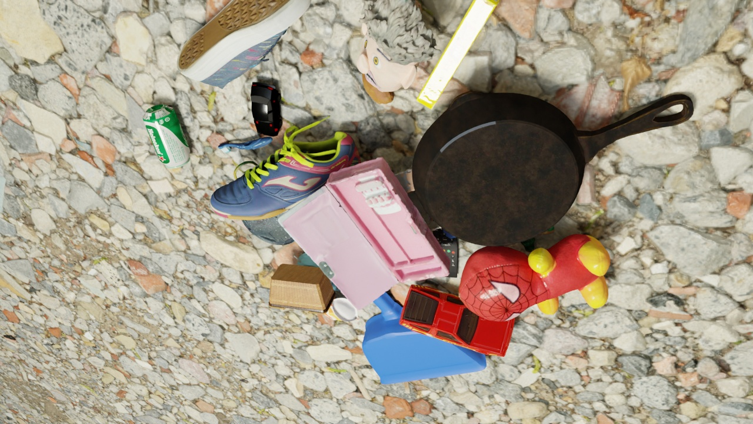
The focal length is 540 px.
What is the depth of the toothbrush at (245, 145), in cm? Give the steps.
Edge pixels: (218, 148), (272, 140)
True size parallel to the image plane: about 8.9 cm
Apparent size = sqrt((272 - 218)^2 + (148 - 140)^2) = 55 px
Depth = focal length * true size / apparent size = 540 * 8.9 / 55 = 87.4 cm
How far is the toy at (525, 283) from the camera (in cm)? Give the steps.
Edge pixels: (459, 289), (608, 268)
True size parallel to the image plane: about 22.5 cm
Apparent size = sqrt((608 - 459)^2 + (289 - 268)^2) = 150 px
Depth = focal length * true size / apparent size = 540 * 22.5 / 150 = 81.0 cm
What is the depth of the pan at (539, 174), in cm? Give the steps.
Edge pixels: (436, 119), (686, 121)
True size parallel to the image plane: about 32.1 cm
Apparent size = sqrt((686 - 436)^2 + (121 - 119)^2) = 250 px
Depth = focal length * true size / apparent size = 540 * 32.1 / 250 = 69.3 cm
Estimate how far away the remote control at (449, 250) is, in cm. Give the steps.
Edge pixels: (439, 227), (456, 276)
True size parallel to the image plane: about 8.6 cm
Apparent size = sqrt((456 - 439)^2 + (276 - 227)^2) = 52 px
Depth = focal length * true size / apparent size = 540 * 8.6 / 52 = 89.3 cm
